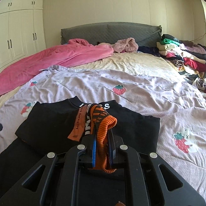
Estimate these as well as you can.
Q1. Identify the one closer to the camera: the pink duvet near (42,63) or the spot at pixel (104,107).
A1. The spot at pixel (104,107) is closer to the camera.

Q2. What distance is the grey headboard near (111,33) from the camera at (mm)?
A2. About 1538 millimetres from the camera.

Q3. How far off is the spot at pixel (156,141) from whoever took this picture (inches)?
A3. Roughly 7.2 inches.

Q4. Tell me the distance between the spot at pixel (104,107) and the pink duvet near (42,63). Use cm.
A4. approx 74.9 centimetres

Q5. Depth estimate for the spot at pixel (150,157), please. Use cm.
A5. 5.7 centimetres.

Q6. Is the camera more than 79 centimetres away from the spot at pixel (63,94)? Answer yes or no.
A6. no

